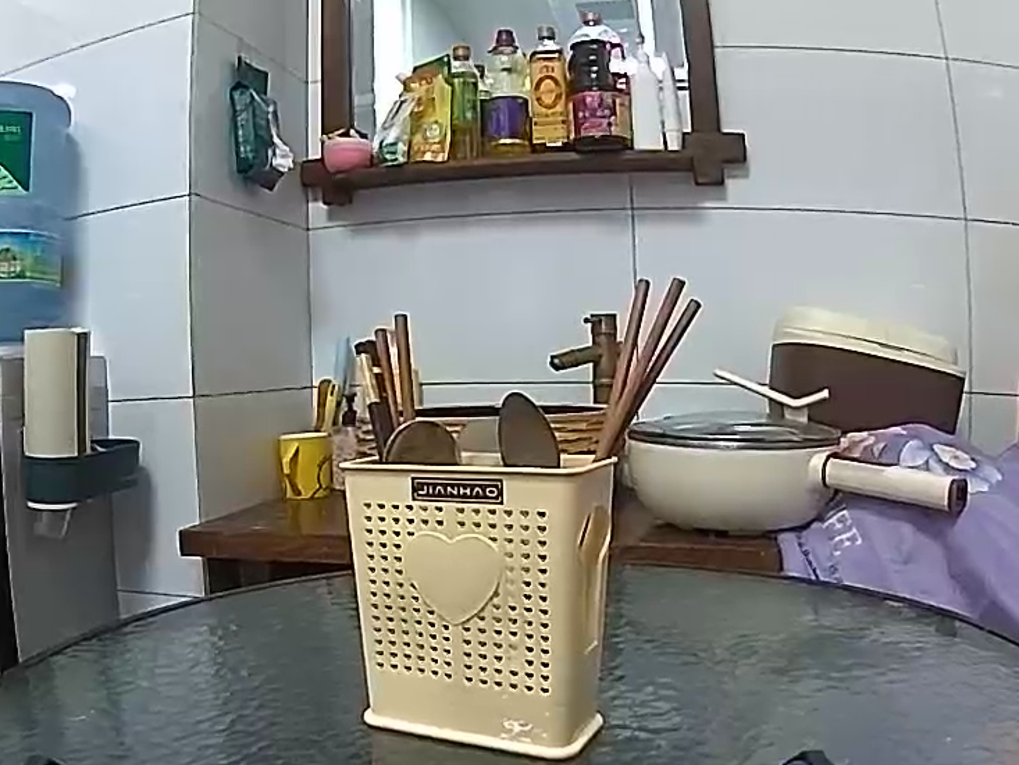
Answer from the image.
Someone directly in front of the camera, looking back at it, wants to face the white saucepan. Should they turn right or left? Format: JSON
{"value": "left"}
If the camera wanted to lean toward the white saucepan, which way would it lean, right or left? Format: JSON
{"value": "right"}
